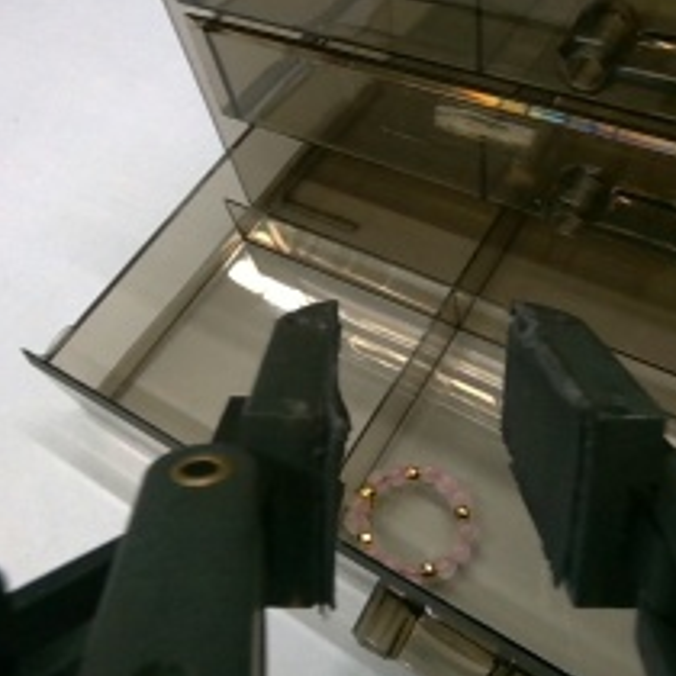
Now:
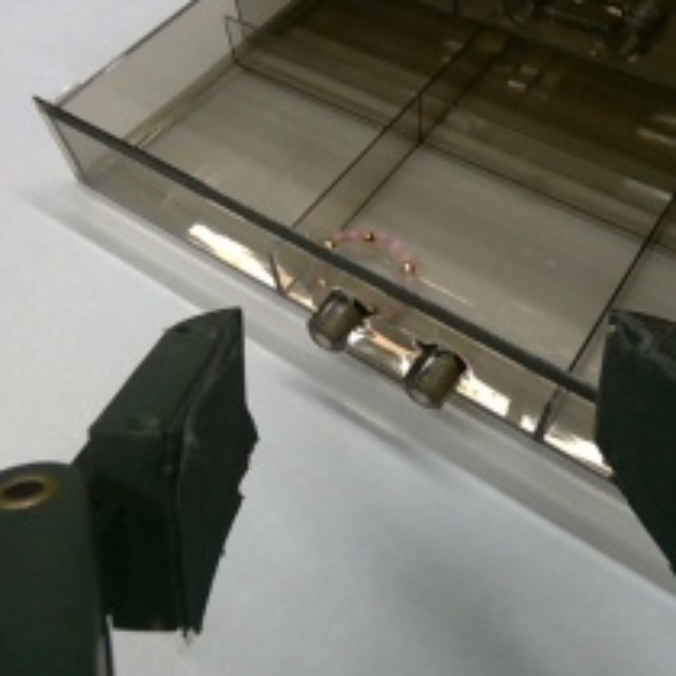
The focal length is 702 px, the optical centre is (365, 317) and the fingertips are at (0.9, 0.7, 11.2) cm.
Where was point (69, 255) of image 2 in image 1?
[83, 509]
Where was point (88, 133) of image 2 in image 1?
[75, 387]
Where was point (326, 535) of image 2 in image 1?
out of view
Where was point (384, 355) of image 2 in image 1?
[449, 668]
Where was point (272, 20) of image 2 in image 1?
[277, 180]
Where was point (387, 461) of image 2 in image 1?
out of view
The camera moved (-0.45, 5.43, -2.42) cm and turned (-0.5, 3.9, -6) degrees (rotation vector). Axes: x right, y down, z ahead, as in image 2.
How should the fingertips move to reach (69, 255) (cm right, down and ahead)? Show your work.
In image 1: (83, 509)
Lens distortion: small
Corrected for the turn = (83, 509) rotated by (0.5, -3.9, 6) degrees = (8, 474)
Disparity in y = 474 − 255 = 219 px
Pixels from centre = 474 − 317 = 157 px
Depth = (focal length × move down − pixels from centre × move ahead) / disparity = (702 × 5.43 − 157 × (-2.42)) / 219 = (3811.86 − (-379.94)) / 219 = 4191.8 / 219 = 19.1 cm
Right of the camera = (x − centre x) × depth / focal length = (69 − 365) × 19.1 / 702 = -8.1 cm
Down from the camera = (y − centre y) × depth / focal length = (255 − 317) × 19.1 / 702 = -1.7 cm
From the fingertips = (right, down, depth) − fingertips = (-8.1, -1.7, 19.1) − (0.9, 0.7, 11.2) = (-9.0, -2.4, 7.9) cm
Would closing now pinch that exact spot? no
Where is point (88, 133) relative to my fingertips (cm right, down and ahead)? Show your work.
In image 1: (75, 387)
Lens distortion: small
Corrected for the turn = (75, 387) rotated by (0.5, -3.9, 6) degrees = (12, 349)
Disparity in y = 349 − 133 = 216 px
Pixels from centre = 349 − 317 = 32 px
Depth = (focal length × move down − pixels from centre × move ahead) / disparity = (702 × 5.43 − 32 × (-2.42)) / 216 = (3811.86 − (-77.44)) / 216 = 3889.3 / 216 = 18.0 cm
Right of the camera = (x − centre x) × depth / focal length = (88 − 365) × 18.0 / 702 = -7.1 cm
Down from the camera = (y − centre y) × depth / focal length = (133 − 317) × 18.0 / 702 = -4.7 cm
From the fingertips = (right, down, depth) − fingertips = (-7.1, -4.7, 18.0) − (0.9, 0.7, 11.2) = (-8.0, -5.4, 6.8) cm
Would closing now pinch that exact spot? no
